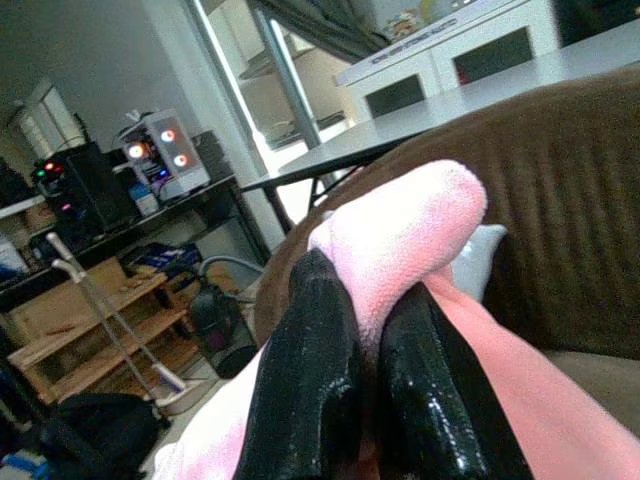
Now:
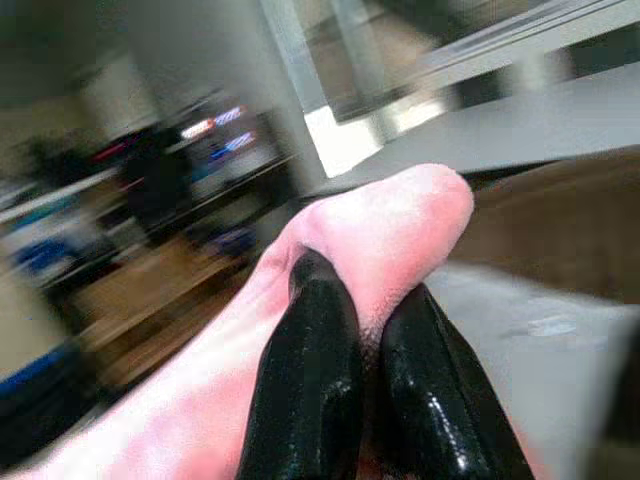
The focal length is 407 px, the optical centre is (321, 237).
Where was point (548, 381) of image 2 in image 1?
[456, 277]
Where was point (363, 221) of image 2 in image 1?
moved
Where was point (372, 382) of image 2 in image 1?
on the gripper
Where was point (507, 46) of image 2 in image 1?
[423, 59]
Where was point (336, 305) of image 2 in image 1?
on the gripper
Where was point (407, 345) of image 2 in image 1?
on the gripper
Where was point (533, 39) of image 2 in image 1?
[443, 52]
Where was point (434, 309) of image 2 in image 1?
on the gripper
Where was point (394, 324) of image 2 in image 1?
on the gripper
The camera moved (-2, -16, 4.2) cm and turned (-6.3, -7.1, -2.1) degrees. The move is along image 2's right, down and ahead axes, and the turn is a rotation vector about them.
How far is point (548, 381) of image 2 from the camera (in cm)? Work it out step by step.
In image 1: (456, 277)
Lens distortion: small
Corrected for the turn = (456, 277) rotated by (6.3, 7.1, 2.1) degrees = (513, 239)
Shift in y = 239 − 381 = -142 px
Pixels from centre = 239 − 237 = 2 px
Depth = (focal length × move down − pixels from centre × move ahead) ÷ shift = (407 × (-16) − 2 × 4.2) ÷ (-142) = (-6512 − 8.4) ÷ (-142) = -6520.4 ÷ (-142) = 45.9 cm
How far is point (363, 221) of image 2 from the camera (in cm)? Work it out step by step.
In image 1: it moved, so can't triangulate
Estimated depth ≈ 8.1 cm
